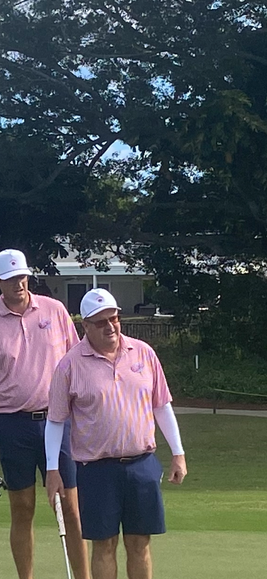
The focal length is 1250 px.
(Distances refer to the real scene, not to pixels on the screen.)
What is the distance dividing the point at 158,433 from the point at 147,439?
17.3 metres

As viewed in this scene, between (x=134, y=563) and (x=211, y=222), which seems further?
(x=211, y=222)

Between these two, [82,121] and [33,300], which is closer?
[33,300]

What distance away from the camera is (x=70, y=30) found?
2991cm

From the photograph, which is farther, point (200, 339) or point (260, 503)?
point (200, 339)

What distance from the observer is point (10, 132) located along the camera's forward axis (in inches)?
1261

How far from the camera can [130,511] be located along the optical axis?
19.9 ft

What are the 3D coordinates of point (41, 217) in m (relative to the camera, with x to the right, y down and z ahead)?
(-2.53, -1.95, 34.21)

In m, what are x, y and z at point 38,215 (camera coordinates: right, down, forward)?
(-2.59, -2.01, 34.05)

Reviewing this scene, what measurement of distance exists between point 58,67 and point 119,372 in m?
25.4

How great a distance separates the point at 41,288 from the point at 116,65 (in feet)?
25.2

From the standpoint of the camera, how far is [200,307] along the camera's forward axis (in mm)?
34633

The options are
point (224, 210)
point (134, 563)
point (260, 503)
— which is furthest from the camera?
point (224, 210)

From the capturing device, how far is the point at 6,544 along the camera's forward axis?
8.60 metres

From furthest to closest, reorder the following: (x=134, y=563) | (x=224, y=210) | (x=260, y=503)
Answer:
1. (x=224, y=210)
2. (x=260, y=503)
3. (x=134, y=563)

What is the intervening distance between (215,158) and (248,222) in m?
4.06

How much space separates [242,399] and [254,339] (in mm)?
4962

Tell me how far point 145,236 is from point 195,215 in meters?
1.77

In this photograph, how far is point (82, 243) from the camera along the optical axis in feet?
118

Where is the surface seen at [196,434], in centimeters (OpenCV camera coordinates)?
(110, 254, 2179)

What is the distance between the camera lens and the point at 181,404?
26617mm

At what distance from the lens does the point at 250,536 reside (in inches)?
366

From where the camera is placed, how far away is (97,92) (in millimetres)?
31325
